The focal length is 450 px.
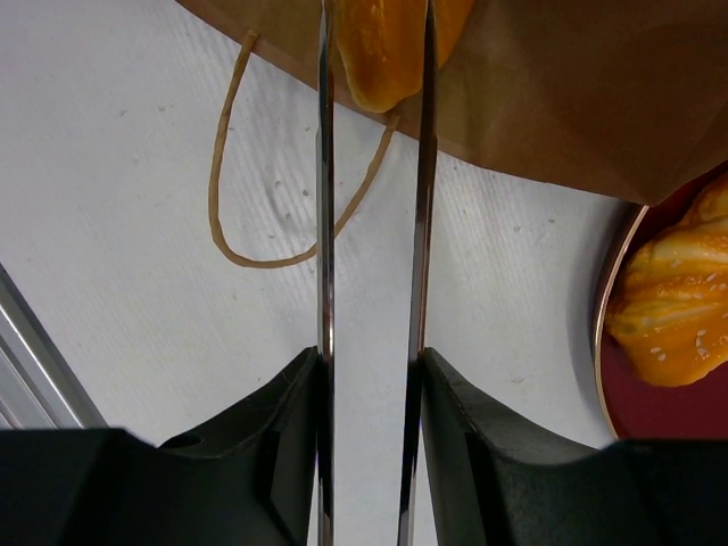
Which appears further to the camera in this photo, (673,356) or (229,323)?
(229,323)

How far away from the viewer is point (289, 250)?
254mm

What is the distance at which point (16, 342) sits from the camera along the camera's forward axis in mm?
278

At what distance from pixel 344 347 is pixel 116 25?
0.676ft

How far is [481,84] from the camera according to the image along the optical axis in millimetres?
196

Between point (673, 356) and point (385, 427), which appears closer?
point (673, 356)

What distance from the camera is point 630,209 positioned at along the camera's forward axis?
23.3 cm

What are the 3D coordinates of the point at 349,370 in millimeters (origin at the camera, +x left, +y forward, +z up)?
(15, 280, -56)

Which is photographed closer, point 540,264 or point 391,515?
point 540,264

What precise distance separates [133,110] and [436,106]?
0.513 feet

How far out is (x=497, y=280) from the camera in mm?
257

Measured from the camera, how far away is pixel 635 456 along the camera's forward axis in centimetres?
3.2

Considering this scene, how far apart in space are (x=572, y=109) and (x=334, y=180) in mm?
119

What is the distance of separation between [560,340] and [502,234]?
7.7 centimetres

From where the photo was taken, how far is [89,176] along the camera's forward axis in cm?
24.3

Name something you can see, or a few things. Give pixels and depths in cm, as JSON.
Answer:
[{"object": "orange bread", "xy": [381, 51], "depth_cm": 16.1}, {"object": "sugared orange roll", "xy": [671, 302], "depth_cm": 21.7}]

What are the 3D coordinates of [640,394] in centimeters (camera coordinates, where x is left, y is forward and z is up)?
(-16.5, 27.4, -7.0)

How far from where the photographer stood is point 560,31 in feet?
0.595
